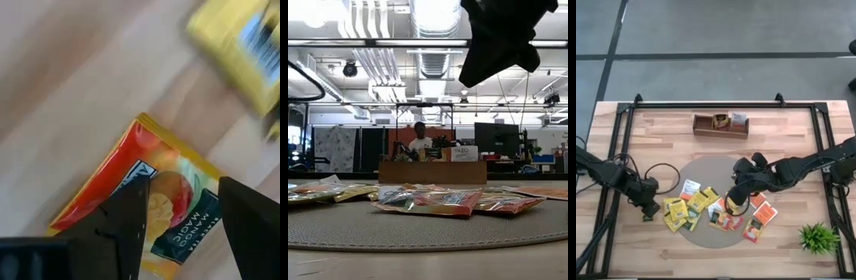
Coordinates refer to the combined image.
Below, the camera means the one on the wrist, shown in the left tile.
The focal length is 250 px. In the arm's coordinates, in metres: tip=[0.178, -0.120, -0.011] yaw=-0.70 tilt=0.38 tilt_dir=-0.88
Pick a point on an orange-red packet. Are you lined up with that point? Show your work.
Orange-red packet: at (176, 196)
Going straight down, the gripper lands at: (184, 186)
Offset right in the image ≈ -0.007 m
Offset up in the image ≈ 0.002 m
Image right, in the arm's axes = (cos(yaw), sin(yaw)) = (cos(-0.70), sin(-0.70)) = (0.765, -0.644)
Image up, in the arm's axes = (-sin(yaw), cos(yaw)) = (0.644, 0.765)
Move = offset right · image right + offset up · image up = -0.007 · (0.765, -0.644) + 0.002 · (0.644, 0.765) = (-0.004, 0.006) m
New position = tip + move = (0.178, -0.120) + (-0.004, 0.006) = (0.174, -0.114) m
Distance to move = √((-0.004)² + 0.006²) = 0.007 m
Lined up (within 0.02 m)? 0.007 < 0.02, so yes
